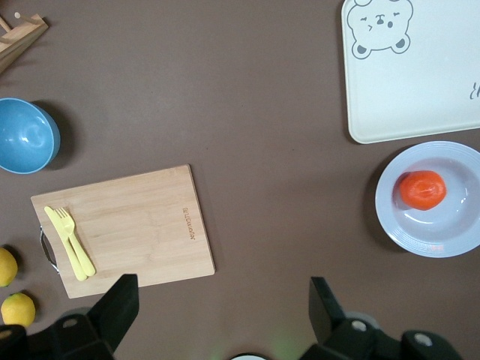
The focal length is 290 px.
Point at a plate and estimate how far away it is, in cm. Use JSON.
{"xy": [451, 225], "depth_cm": 58.8}
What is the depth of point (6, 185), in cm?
59.1
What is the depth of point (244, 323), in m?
0.654
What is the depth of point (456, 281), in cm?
62.8
